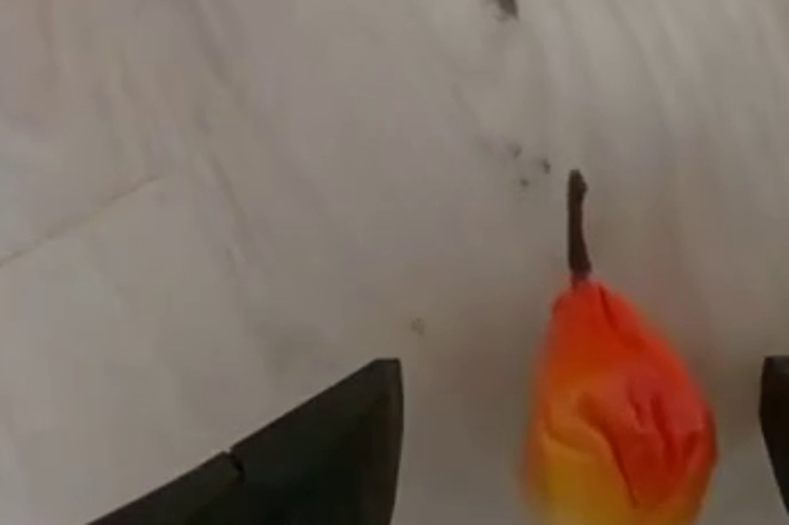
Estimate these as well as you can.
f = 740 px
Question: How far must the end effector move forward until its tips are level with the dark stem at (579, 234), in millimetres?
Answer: 10 mm

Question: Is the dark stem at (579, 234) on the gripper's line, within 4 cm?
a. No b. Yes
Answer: b

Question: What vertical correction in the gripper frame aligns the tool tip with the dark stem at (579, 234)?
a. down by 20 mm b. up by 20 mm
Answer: b

